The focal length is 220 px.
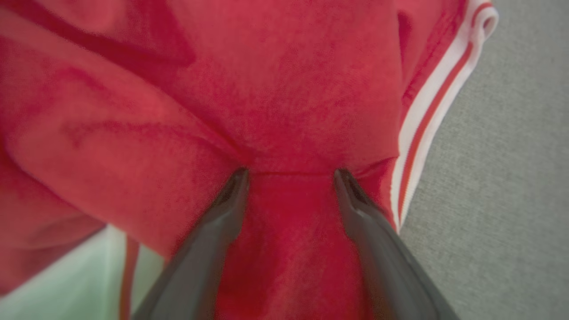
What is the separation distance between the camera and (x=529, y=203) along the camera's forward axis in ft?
0.292

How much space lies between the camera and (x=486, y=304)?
0.274 feet

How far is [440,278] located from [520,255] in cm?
3.8

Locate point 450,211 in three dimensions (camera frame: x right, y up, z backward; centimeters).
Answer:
(6.8, -1.7, -8.7)

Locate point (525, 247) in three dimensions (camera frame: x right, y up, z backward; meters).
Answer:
(0.102, -0.034, -0.087)

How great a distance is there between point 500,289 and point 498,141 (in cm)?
6.3

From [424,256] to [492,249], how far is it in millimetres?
30

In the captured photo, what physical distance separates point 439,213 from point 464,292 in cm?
3.3

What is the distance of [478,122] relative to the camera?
9.2 cm

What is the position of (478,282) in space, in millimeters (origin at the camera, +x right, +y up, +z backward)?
(79, -46, -84)

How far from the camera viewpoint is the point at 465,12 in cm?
10.2

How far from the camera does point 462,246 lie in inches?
3.36

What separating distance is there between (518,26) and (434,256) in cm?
12.5

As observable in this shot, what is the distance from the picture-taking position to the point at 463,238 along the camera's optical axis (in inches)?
3.38

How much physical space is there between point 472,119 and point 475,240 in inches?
2.05

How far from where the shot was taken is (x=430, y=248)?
8.5 cm

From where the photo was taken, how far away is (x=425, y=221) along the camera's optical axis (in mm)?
87

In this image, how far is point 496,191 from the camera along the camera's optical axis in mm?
89
